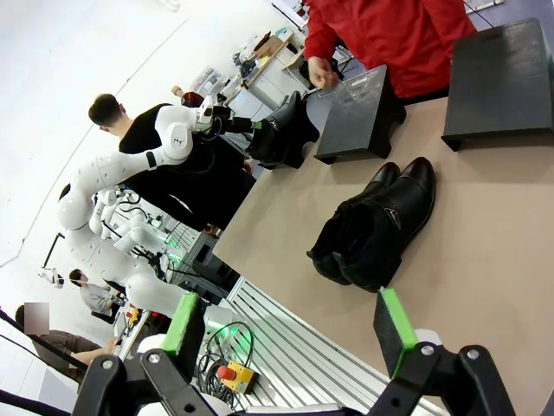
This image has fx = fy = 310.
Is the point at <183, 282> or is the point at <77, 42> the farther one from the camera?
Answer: The point at <77, 42> is further away.
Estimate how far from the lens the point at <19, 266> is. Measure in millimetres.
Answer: The point at <19, 266> sits about 3552 mm away.
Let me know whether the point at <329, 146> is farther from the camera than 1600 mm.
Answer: No.
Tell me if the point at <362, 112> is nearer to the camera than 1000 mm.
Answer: Yes.
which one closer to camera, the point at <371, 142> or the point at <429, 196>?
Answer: The point at <429, 196> sits closer.
